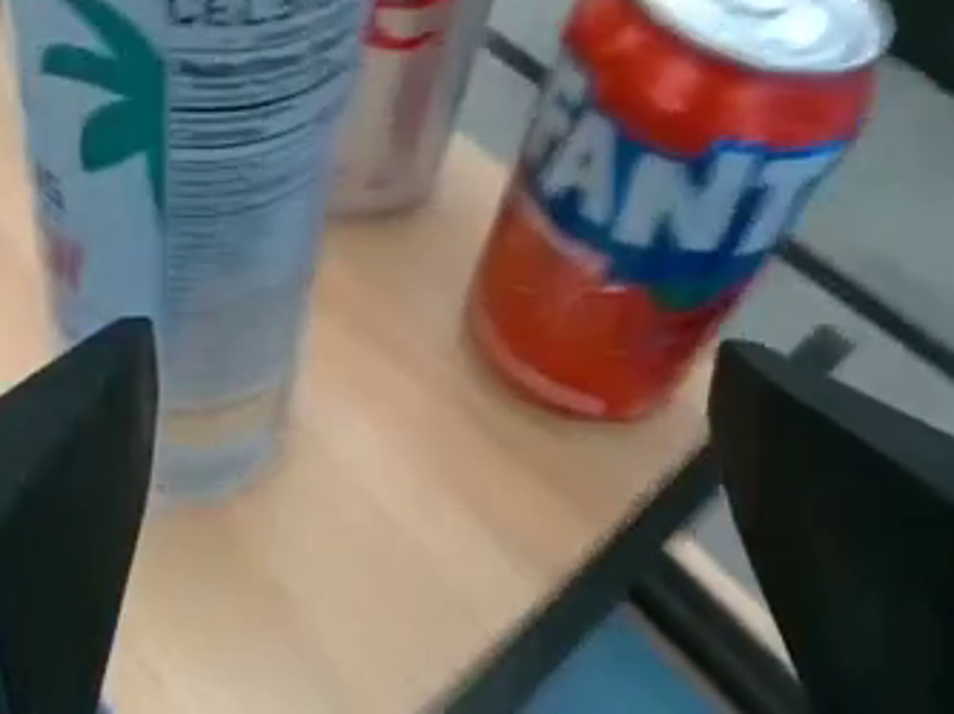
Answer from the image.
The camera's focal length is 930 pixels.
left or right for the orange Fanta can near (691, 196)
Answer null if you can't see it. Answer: right
